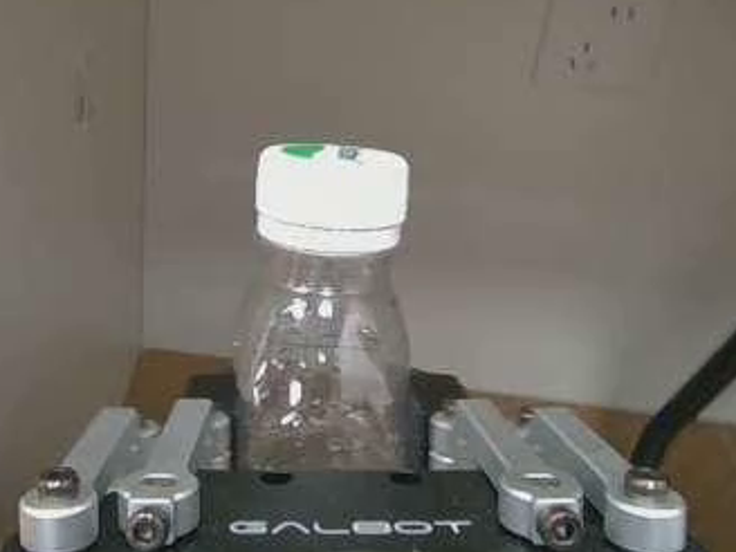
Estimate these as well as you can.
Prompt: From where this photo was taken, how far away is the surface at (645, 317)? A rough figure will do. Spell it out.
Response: Seventy-eight centimetres

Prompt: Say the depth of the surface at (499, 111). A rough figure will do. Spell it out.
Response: Sixty-seven centimetres

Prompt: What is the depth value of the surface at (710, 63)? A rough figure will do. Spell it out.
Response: Sixty-six centimetres

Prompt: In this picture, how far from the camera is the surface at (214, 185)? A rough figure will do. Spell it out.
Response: Seventy centimetres

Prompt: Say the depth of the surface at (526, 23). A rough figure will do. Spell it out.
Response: Sixty-three centimetres

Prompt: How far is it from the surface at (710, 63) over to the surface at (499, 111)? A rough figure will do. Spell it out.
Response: Fifteen centimetres

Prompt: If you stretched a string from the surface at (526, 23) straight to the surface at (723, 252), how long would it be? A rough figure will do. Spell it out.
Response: Twenty-six centimetres

